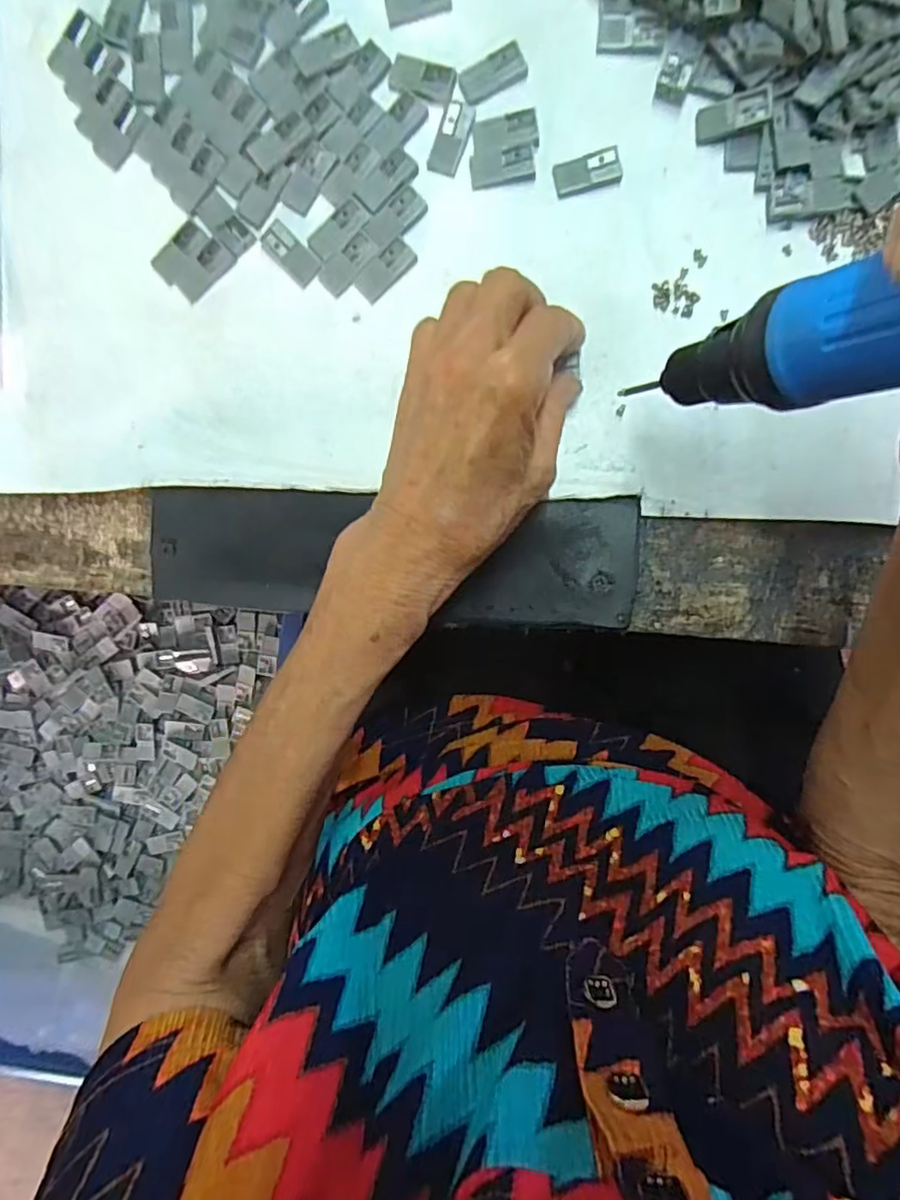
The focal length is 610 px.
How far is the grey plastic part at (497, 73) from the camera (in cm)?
26.2
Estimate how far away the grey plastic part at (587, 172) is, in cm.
26.2
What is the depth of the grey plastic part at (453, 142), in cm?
26.3
